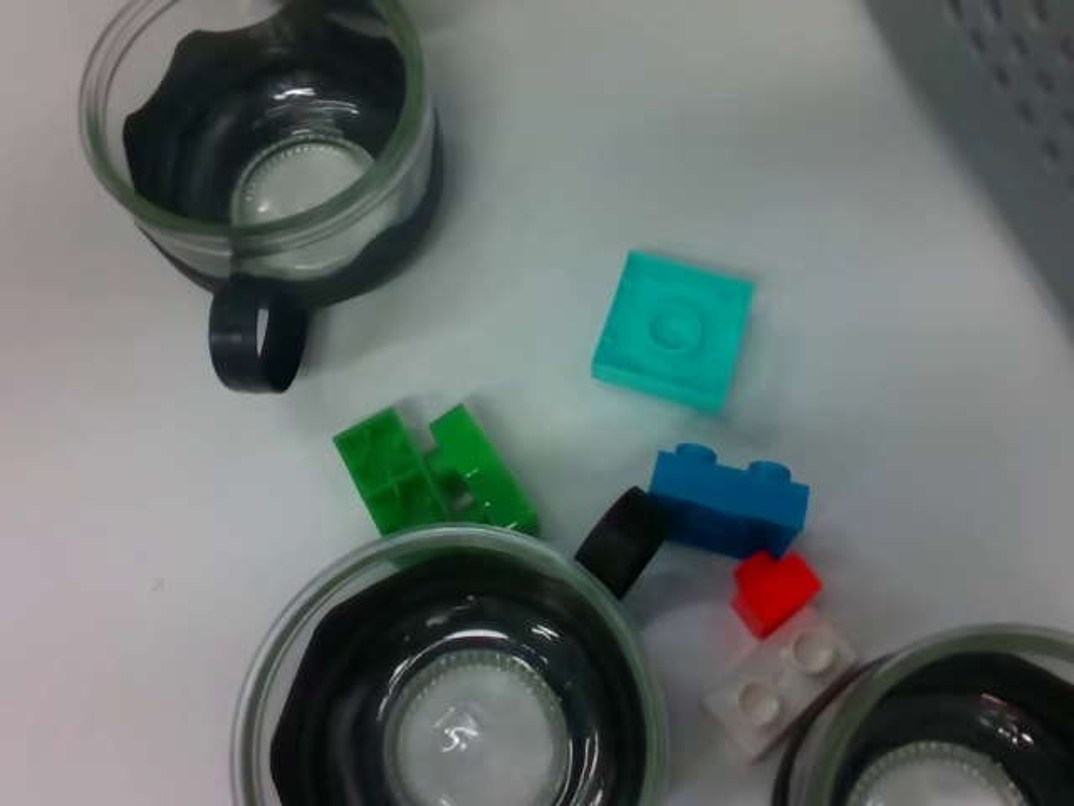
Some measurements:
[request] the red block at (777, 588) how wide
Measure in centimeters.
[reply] 1.8 cm
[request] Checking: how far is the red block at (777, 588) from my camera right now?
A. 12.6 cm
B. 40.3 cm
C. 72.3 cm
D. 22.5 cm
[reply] D. 22.5 cm
